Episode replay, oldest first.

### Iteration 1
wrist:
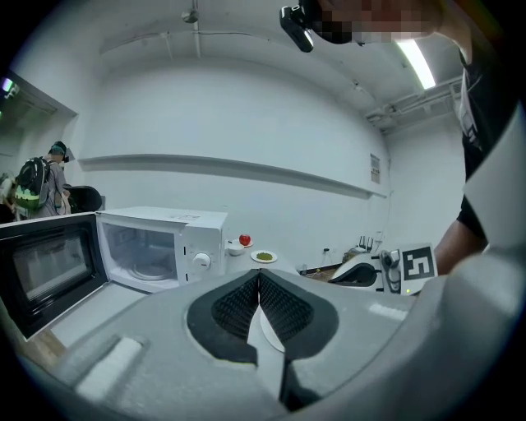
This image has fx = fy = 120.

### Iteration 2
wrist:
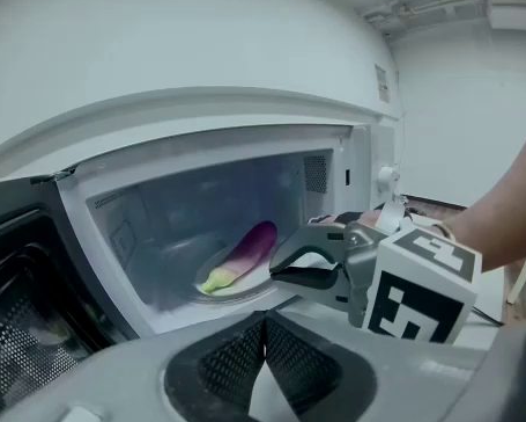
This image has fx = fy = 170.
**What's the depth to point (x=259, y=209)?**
0.44 metres

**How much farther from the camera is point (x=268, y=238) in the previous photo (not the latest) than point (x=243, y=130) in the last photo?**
1.37 metres

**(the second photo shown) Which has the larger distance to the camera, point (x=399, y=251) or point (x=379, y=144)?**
point (x=379, y=144)

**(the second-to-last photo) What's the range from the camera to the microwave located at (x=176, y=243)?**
0.28 metres

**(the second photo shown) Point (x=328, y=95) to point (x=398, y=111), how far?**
2.00 metres

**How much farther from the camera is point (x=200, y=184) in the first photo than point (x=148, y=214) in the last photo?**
0.96 metres

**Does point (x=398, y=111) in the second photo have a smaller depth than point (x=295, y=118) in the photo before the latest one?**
no

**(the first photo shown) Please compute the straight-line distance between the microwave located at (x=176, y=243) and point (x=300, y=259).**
1.74 metres

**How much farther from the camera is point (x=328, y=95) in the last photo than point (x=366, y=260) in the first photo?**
1.33 metres

